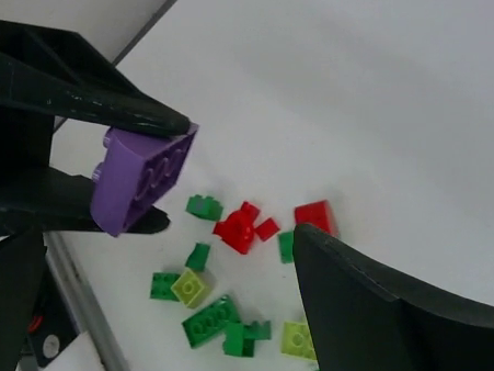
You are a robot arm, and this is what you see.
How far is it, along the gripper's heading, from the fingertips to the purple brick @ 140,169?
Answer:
0.5 inches
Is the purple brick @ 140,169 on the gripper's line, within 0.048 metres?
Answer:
Yes
